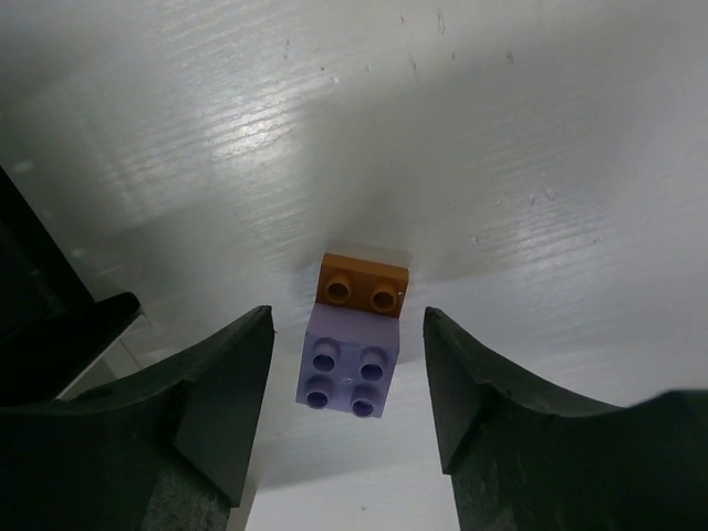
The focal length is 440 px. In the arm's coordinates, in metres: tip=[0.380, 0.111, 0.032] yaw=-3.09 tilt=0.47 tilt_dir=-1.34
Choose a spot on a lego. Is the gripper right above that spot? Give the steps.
Lego: pixel (350, 351)
Spot straight below the gripper: (346, 318)
Gap right in the image ≈ 0.002 m
Gap up in the image ≈ -0.007 m
Image right, in the arm's axes = (cos(yaw), sin(yaw)) = (cos(-3.09), sin(-3.09)) = (-0.999, -0.052)
Image up, in the arm's axes = (-sin(yaw), cos(yaw)) = (0.052, -0.999)
Move = gap right * image right + gap up * image up = 0.002 * (-0.999, -0.052) + (-0.007) * (0.052, -0.999) = (-0.002, 0.007) m
New position = tip + move = (0.380, 0.111) + (-0.002, 0.007) = (0.378, 0.118) m
Distance to move = sqrt((-0.002)^2 + 0.007^2) = 0.007 m
Lined up (within 0.02 m)? 0.007 < 0.02, so yes
